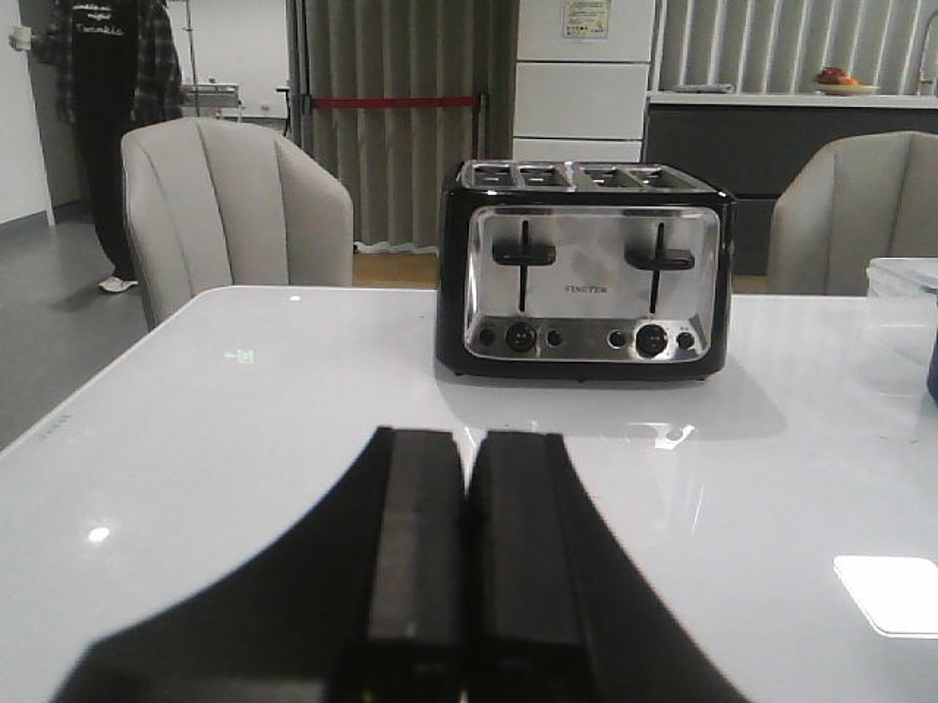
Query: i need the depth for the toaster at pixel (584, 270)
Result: 62.3 cm.
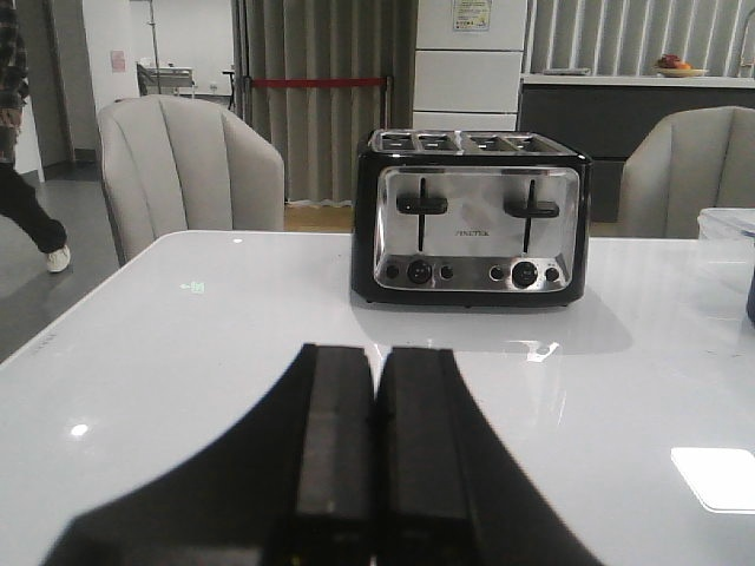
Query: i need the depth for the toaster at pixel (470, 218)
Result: 62.3 cm.
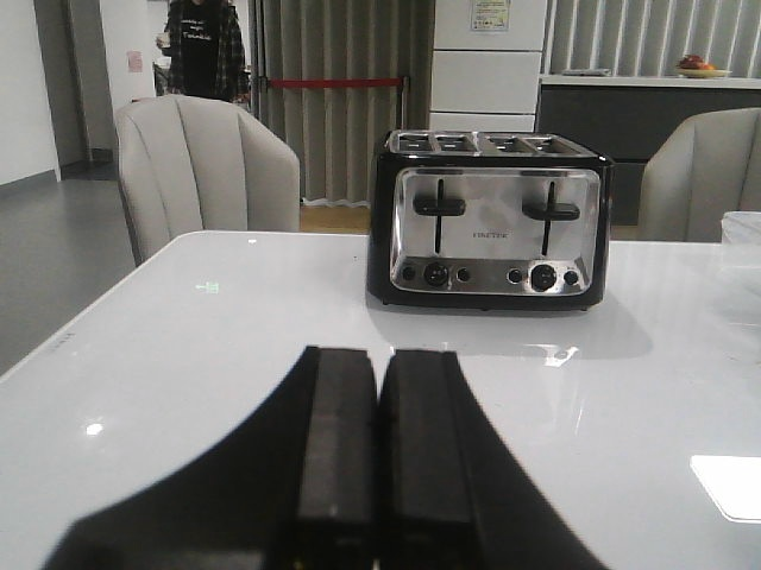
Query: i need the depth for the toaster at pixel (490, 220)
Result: 62.1 cm.
